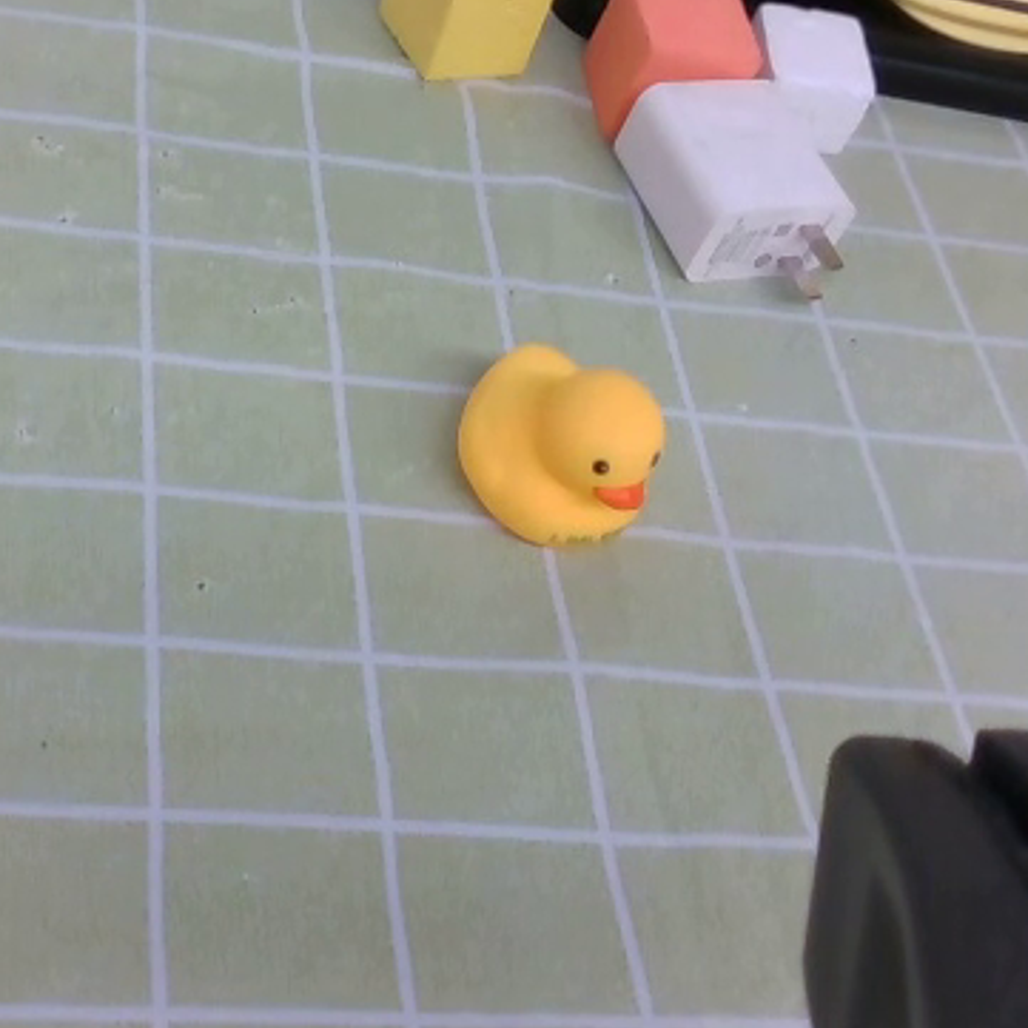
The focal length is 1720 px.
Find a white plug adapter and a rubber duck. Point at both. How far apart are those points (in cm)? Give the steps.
White plug adapter: pixel (741, 197), depth: about 45.9 cm
Rubber duck: pixel (559, 434), depth: about 38.4 cm
Difference across the image: about 8.7 cm
Depth difference = 45.9 - 38.4 = 7.5 cm
Straight-line distance = sqrt(difference across the image^2 + depth difference^2) = sqrt(8.7^2 + 7.5^2) = 11.5 cm
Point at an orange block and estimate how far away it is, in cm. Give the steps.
Location: (673, 27)
Edges: (585, 70), (741, 1)
Span in the image = sqrt((741 - 585)^2 + (70 - 1)^2) = 171 px
Real span: about 4.8 cm
Distance from the camera = focal length * real span / span in the image = 1720 * 4.8 / 171 = 48.3 cm
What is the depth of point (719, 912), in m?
0.356
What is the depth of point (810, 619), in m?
0.412
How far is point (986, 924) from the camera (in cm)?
8.6
